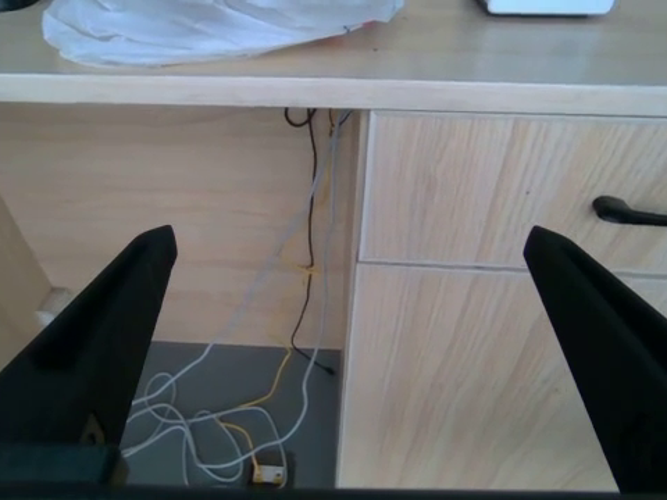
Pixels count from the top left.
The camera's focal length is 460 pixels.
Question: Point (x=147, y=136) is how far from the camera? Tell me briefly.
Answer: Somewhere near 89.9 cm.

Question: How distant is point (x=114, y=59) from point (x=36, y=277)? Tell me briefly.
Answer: Approximately 103.3 cm.

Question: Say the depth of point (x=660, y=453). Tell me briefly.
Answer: Looks like 8.0 cm.

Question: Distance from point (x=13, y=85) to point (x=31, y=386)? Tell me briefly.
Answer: I'd say 32.0 cm.

